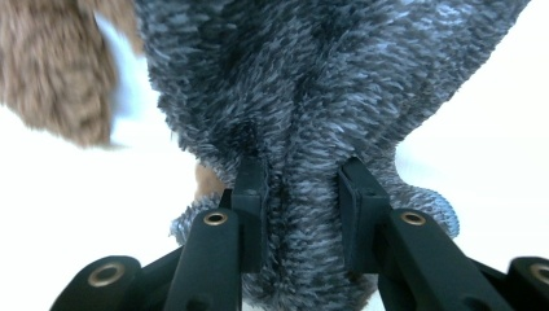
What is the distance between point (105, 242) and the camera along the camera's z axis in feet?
0.490

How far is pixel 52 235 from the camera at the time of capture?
0.151 meters

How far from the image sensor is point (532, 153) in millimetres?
161

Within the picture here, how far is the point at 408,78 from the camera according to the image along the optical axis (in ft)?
0.273

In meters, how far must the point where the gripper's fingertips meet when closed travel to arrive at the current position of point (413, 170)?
0.087

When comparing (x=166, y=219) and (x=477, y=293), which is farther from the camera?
(x=166, y=219)

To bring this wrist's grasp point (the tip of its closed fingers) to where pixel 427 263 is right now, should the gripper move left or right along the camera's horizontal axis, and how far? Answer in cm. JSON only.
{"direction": "right", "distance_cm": 2.2}

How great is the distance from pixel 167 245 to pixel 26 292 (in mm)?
77

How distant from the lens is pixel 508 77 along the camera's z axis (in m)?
0.172

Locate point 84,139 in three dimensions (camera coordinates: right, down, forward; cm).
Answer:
(-9.6, -0.9, 14.2)

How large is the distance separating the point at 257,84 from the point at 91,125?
10.0 cm

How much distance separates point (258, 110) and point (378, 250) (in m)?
0.055

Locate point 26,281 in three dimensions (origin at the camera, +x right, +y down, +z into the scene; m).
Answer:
(-0.130, 0.066, 0.147)

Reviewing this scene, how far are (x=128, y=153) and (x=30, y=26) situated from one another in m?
0.072

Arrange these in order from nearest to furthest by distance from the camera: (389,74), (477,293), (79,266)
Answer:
(477,293)
(389,74)
(79,266)

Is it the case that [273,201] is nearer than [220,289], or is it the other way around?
[220,289]

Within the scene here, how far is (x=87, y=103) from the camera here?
0.132 m

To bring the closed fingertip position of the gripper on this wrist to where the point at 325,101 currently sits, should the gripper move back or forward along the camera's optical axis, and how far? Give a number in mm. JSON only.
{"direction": "back", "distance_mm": 24}

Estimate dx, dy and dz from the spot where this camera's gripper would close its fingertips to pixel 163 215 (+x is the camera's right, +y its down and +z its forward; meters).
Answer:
(-0.069, 0.024, 0.041)

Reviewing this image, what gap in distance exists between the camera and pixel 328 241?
0.300ft

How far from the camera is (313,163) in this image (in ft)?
0.297

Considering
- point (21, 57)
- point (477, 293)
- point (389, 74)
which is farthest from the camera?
point (21, 57)

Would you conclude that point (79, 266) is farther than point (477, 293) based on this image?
Yes

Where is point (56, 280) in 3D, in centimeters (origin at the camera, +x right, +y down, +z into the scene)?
(-11.5, 6.6, 14.8)

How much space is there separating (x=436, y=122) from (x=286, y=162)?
0.393 ft

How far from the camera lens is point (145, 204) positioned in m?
0.155

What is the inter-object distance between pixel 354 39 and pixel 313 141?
0.108 feet
